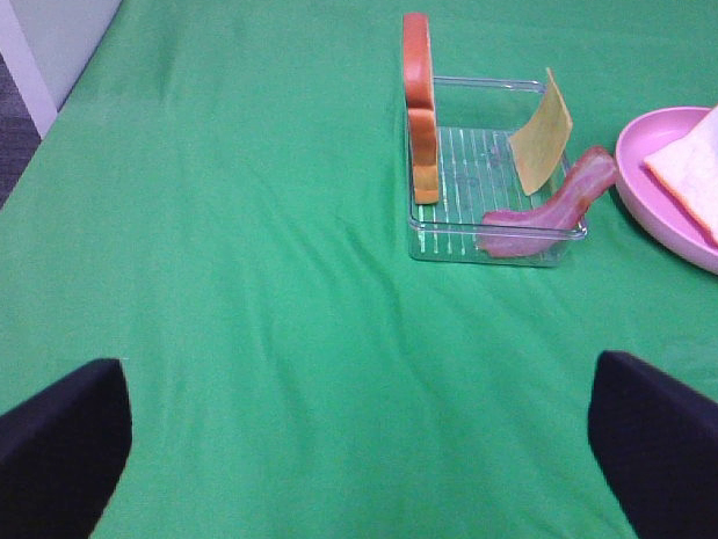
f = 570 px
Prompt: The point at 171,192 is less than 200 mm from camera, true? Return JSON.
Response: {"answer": false}

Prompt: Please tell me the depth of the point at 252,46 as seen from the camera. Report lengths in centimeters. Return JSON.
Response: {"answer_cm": 64.2}

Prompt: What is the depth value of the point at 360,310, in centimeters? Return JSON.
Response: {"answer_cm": 43.2}

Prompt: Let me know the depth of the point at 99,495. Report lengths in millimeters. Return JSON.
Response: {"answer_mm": 109}

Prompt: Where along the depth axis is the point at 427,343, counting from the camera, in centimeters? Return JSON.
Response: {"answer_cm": 41.7}

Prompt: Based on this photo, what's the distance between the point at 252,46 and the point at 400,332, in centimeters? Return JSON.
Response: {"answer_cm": 40.1}

